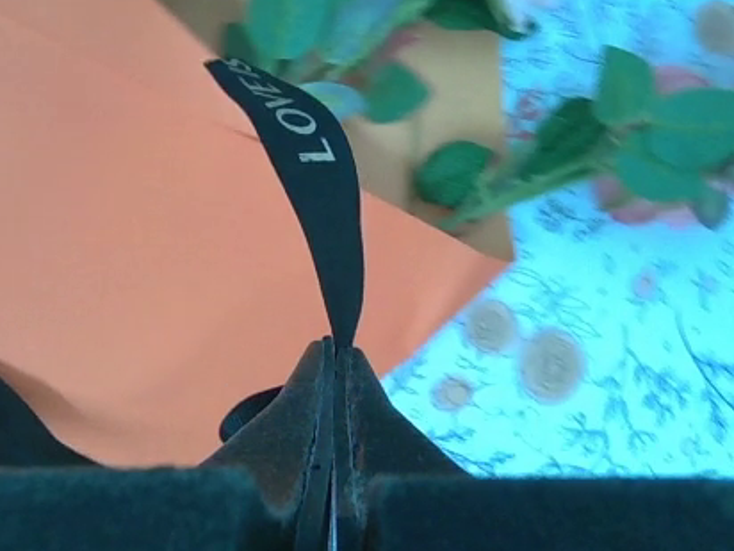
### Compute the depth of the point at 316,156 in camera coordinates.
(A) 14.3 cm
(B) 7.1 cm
(A)

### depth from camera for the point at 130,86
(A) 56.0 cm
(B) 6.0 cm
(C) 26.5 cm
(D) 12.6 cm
(C)

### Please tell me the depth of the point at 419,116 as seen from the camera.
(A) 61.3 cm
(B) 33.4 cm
(B)

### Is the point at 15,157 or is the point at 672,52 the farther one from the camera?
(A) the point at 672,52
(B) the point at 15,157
(A)

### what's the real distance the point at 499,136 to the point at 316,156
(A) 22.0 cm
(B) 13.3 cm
(A)

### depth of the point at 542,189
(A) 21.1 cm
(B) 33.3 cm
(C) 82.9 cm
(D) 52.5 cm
(B)

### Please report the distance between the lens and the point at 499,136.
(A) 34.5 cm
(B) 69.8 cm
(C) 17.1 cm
(A)

